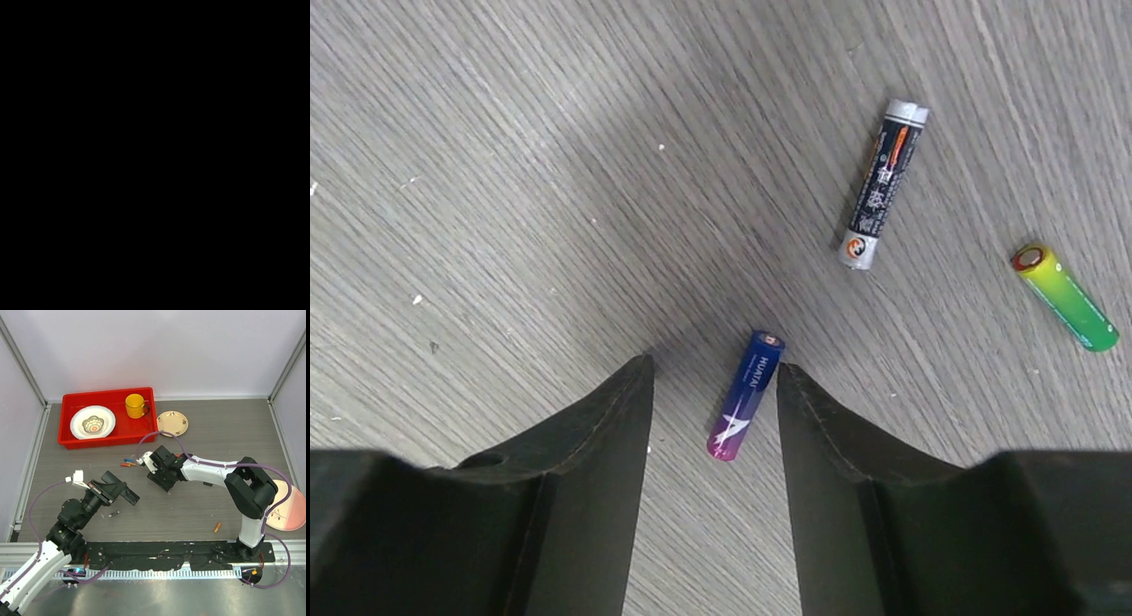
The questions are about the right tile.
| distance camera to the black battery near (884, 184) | 12.3 centimetres |
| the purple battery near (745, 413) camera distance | 15.5 centimetres |
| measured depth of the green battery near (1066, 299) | 14.4 centimetres |
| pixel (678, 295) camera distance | 14.2 centimetres |
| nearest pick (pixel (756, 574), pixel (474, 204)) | Pixel (474, 204) |
